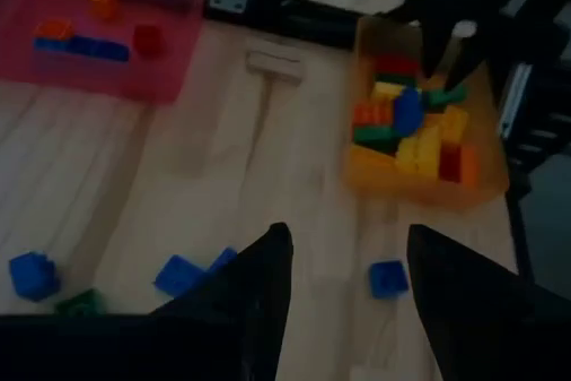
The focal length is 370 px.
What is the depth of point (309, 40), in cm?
55.5
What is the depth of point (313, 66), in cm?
53.1
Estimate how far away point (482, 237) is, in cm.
43.9
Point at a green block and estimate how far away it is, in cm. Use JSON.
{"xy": [81, 306], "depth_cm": 30.6}
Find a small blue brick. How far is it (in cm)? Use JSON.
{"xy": [387, 274], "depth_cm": 37.1}
